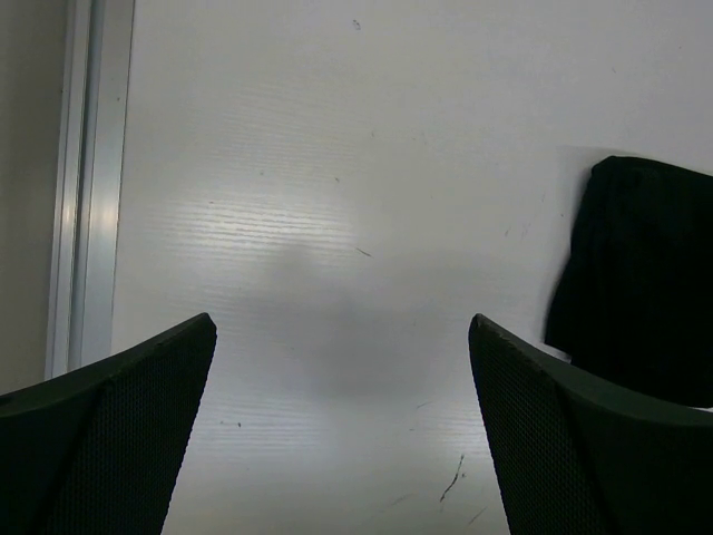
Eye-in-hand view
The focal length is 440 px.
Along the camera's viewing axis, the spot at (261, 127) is 314 millimetres out.
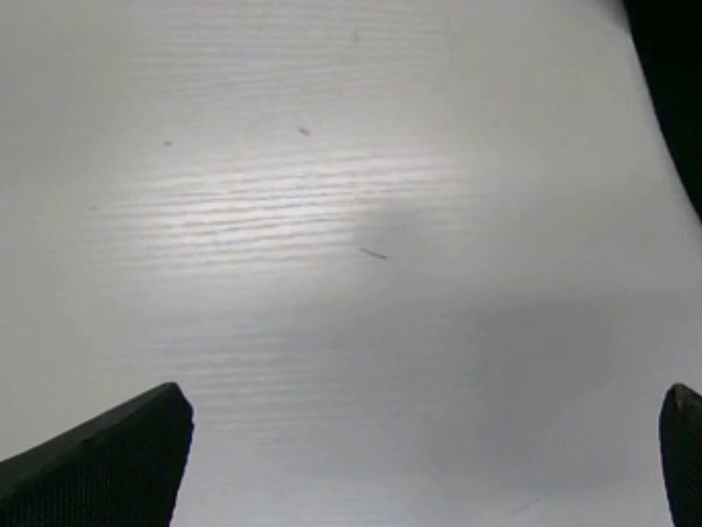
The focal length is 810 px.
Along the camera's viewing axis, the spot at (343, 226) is 342 millimetres out.
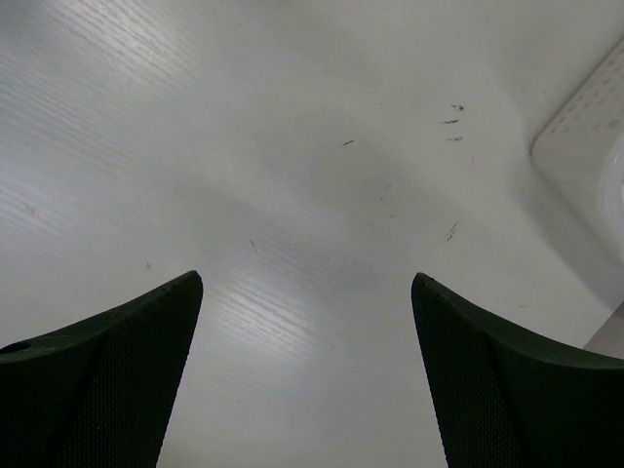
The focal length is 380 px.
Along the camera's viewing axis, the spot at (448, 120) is 279 millimetres out.
